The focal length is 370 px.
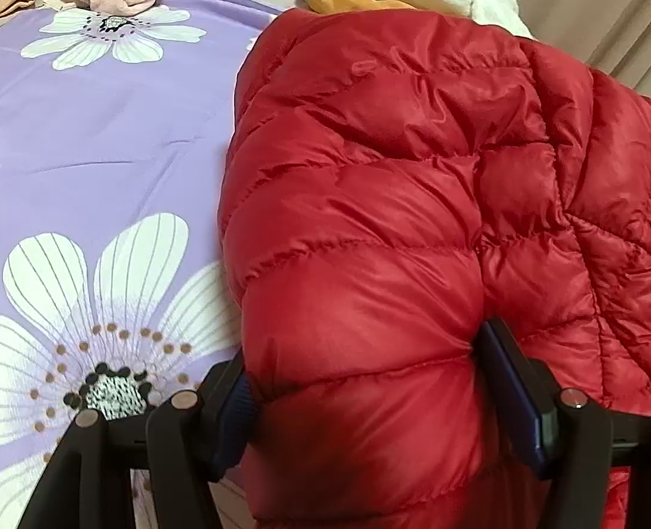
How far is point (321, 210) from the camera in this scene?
0.10 meters

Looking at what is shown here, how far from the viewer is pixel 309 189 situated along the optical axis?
0.11 metres

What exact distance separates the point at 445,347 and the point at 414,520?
5.0 cm

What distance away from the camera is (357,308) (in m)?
0.09

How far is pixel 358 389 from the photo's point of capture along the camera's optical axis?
0.09 metres

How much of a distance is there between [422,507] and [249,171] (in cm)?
11.4

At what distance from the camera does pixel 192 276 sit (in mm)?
197

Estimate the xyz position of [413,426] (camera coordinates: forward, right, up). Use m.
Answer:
(0.084, 0.020, -0.041)

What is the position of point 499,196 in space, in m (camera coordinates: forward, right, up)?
(0.117, 0.061, 0.023)

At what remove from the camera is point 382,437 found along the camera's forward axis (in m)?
0.08

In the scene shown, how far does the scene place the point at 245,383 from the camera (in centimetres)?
9.9

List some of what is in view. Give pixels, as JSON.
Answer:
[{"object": "purple flowered sheet", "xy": [55, 154]}, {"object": "orange garment", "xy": [353, 3]}]

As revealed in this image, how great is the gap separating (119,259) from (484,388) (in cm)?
19.0

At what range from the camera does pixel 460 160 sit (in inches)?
4.70

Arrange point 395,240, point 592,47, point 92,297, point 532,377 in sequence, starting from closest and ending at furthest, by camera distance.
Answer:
point 532,377, point 395,240, point 92,297, point 592,47

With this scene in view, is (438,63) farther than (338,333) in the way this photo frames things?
Yes

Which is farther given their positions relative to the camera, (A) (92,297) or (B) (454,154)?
(A) (92,297)

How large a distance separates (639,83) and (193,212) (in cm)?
152.9
